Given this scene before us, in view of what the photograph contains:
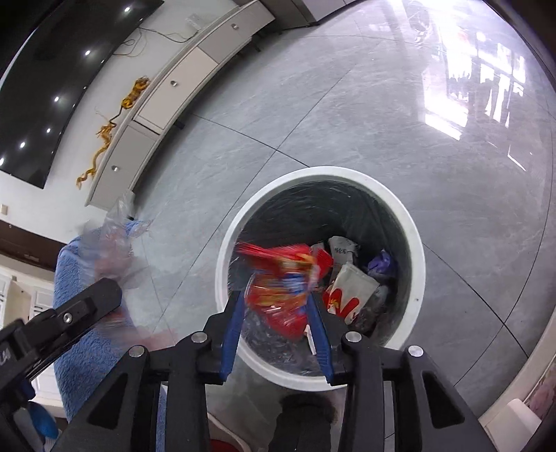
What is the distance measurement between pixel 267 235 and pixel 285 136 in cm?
50.3

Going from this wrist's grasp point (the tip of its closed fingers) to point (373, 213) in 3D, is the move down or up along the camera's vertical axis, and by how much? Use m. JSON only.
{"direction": "up", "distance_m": 0.072}

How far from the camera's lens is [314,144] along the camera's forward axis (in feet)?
1.992

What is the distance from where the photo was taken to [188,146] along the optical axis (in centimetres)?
109.5

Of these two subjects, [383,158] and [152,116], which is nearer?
[383,158]

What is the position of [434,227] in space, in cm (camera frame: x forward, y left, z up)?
(37.4, -35.3, 3.3)

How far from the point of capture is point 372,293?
0.282 meters

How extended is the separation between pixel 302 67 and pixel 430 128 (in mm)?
694

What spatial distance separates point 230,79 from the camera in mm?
1104

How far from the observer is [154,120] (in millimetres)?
1014

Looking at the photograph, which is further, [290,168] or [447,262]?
[290,168]

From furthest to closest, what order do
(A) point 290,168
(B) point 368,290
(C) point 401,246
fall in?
(A) point 290,168 → (B) point 368,290 → (C) point 401,246

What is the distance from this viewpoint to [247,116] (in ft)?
2.786

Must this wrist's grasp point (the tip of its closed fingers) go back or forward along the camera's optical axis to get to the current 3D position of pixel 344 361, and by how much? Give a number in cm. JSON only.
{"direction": "back", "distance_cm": 6.0}

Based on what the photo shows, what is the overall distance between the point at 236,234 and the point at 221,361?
0.795ft

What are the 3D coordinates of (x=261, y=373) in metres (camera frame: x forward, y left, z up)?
(0.204, 0.014, -0.145)

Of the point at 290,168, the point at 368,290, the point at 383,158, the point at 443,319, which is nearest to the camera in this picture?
the point at 368,290

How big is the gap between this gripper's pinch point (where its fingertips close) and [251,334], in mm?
158

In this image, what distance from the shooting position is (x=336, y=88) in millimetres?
620

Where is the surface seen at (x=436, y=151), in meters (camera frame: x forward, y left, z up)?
(0.395, -0.416, 0.234)

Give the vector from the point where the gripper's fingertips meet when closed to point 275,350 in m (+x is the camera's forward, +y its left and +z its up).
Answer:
(0.118, 0.000, -0.101)

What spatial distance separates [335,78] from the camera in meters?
0.633

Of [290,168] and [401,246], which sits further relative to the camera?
[290,168]

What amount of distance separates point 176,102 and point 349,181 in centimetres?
132.8

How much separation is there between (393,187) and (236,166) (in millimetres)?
569

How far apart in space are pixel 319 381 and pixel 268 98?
3.303 ft

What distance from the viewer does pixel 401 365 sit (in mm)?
63
